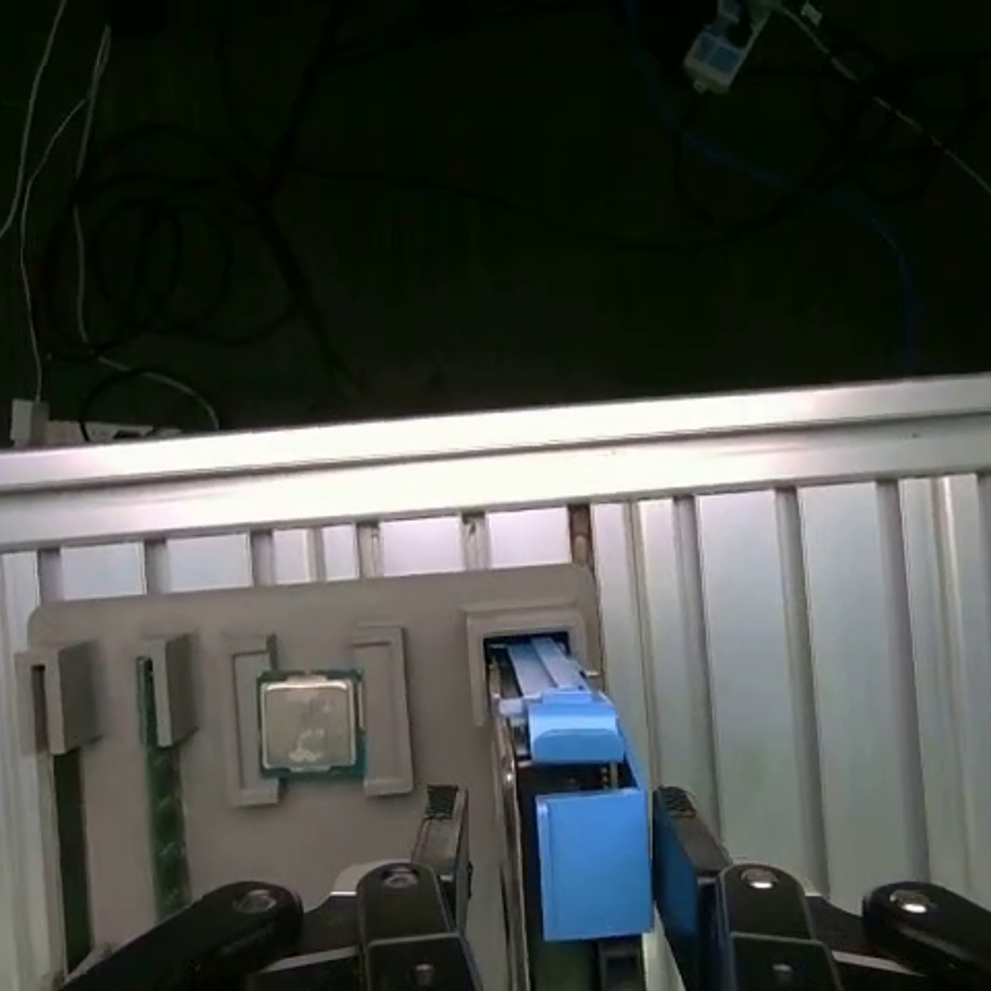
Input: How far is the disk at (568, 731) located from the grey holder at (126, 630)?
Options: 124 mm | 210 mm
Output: 210 mm
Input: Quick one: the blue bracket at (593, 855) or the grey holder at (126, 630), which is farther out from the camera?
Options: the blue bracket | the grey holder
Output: the grey holder
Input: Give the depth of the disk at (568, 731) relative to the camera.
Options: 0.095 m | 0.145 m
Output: 0.145 m
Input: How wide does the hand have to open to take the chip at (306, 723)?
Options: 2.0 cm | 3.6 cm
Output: 3.6 cm
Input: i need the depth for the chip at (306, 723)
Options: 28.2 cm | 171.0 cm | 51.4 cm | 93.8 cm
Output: 28.2 cm
